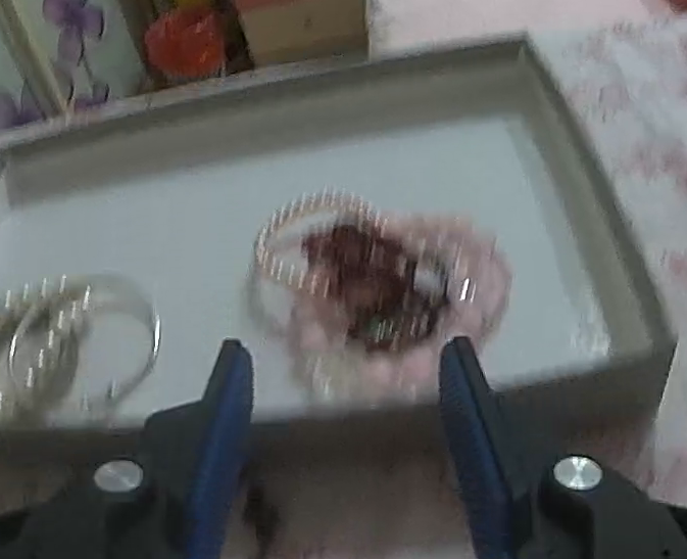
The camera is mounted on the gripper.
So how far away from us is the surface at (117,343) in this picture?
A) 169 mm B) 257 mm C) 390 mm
B
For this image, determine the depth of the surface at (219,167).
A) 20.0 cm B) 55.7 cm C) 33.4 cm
C
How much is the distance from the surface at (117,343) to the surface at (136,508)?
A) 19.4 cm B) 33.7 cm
A
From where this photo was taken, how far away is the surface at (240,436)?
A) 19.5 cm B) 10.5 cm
B
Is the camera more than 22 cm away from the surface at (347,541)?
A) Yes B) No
B
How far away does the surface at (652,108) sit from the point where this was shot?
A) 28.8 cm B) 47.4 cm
A
